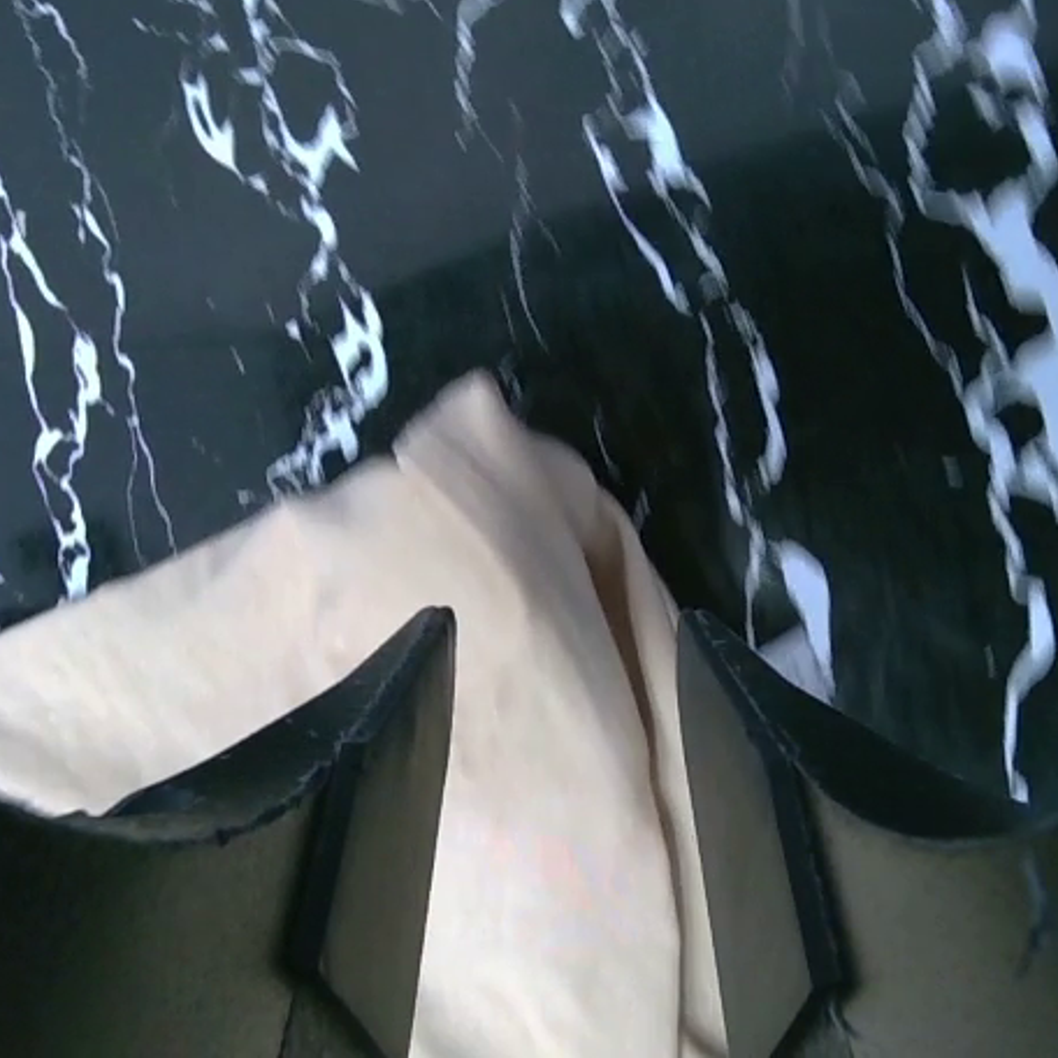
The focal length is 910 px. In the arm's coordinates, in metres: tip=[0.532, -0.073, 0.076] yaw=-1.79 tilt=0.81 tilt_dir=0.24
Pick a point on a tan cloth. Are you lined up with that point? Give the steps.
Tan cloth: pixel (567, 940)
Going straight down, the gripper lands at: (682, 554)
Gap right in the picture ~ -0.027 m
Gap up in the picture ~ -0.100 m
Picture right, in the arm's axes = (cos(yaw), sin(yaw)) = (cos(-1.79), sin(-1.79)) = (-0.217, -0.976)
Picture up, in the arm's axes = (-sin(yaw), cos(yaw)) = (0.976, -0.217)
Move = gap right * picture right + gap up * picture up = -0.027 * (-0.217, -0.976) + (-0.100) * (0.976, -0.217) = (-0.092, 0.048) m
Target = tip + move = (0.532, -0.073) + (-0.092, 0.048) = (0.440, -0.025) m
Distance to move = sqrt((-0.092)**2 + 0.048**2) = 0.104 m
Lined up (within 0.02 m)? 0.104 >= 0.02, so no
